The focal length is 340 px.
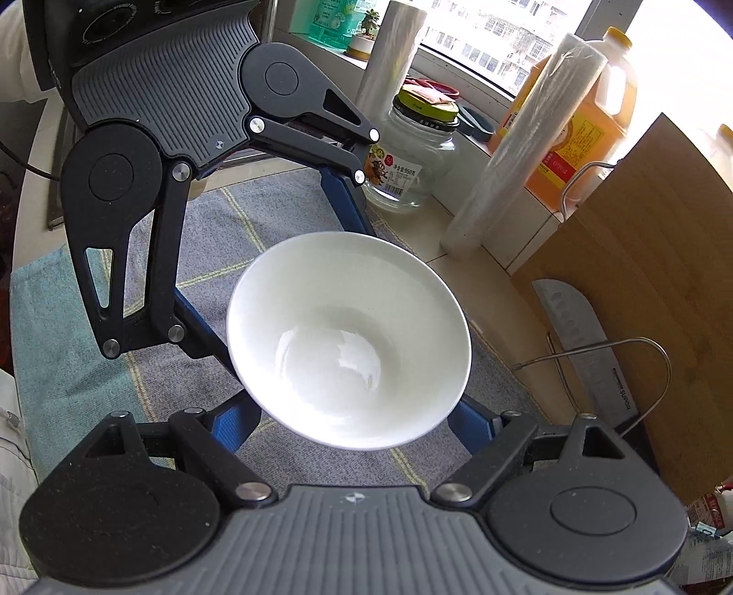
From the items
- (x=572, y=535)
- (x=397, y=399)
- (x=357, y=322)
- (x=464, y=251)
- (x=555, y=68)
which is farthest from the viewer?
(x=464, y=251)

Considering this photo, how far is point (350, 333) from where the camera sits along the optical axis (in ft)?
0.562

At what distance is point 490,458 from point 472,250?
1.177ft

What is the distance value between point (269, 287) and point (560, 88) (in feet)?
0.998

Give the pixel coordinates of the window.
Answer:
[499,41]

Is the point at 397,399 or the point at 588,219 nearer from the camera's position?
the point at 397,399

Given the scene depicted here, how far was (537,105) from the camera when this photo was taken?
24.2 centimetres

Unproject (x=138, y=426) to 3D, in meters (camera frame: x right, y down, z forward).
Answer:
(-0.065, 0.034, 0.084)

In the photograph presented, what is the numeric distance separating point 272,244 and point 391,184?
0.531 feet

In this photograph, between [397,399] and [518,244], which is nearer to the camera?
[397,399]

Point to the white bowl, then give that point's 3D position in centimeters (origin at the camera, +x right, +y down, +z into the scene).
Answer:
(347, 341), at (-0.3, 1.4, 16.9)

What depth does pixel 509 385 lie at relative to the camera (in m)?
0.316

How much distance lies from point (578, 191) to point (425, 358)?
33.5 cm

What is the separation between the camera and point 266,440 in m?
0.229

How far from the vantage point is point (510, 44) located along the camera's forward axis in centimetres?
39.2

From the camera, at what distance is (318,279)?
6.55 inches

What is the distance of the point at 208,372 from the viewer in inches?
9.53

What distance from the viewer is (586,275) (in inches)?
10.50

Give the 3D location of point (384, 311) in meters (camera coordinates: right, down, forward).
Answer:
(0.015, -0.001, 0.170)
